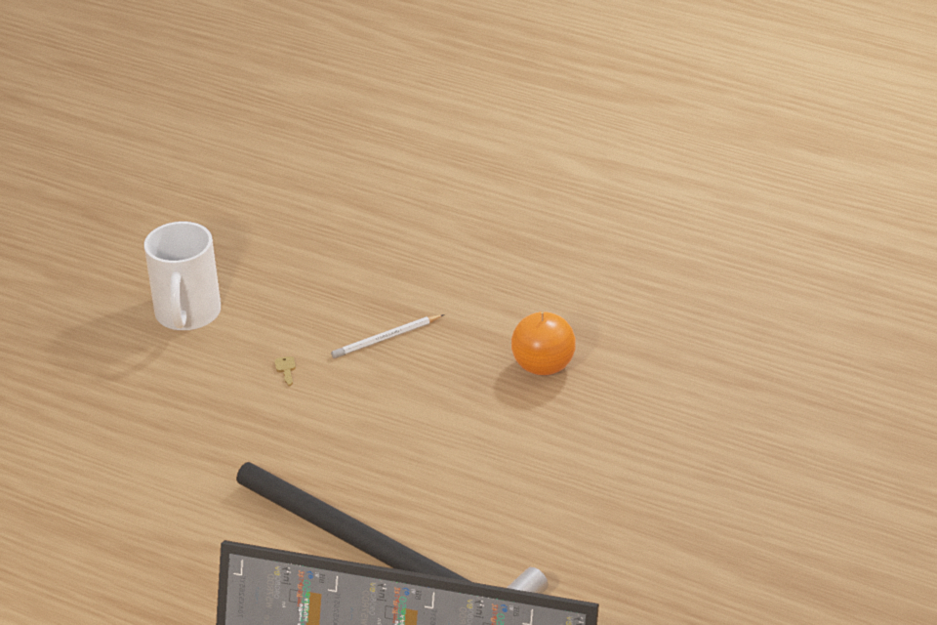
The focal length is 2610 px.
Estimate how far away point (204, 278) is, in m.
2.781
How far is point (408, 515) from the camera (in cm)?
256.8
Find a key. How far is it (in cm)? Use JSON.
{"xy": [286, 367], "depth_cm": 274.8}
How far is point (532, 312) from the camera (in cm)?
280.7
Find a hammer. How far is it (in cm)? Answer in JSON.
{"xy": [358, 529], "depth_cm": 251.8}
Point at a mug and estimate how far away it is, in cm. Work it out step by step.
Position in the image: (183, 275)
Opposite edges: (175, 223), (190, 329)
Size in the image = sqrt((190 - 175)^2 + (329 - 223)^2) = 107 px
Physical size ≈ 11.6 cm
Distance from the camera = focal length * physical size / size in the image = 2610 * 11.6 / 107 = 283.0 cm
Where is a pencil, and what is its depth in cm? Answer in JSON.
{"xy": [384, 336], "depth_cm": 277.6}
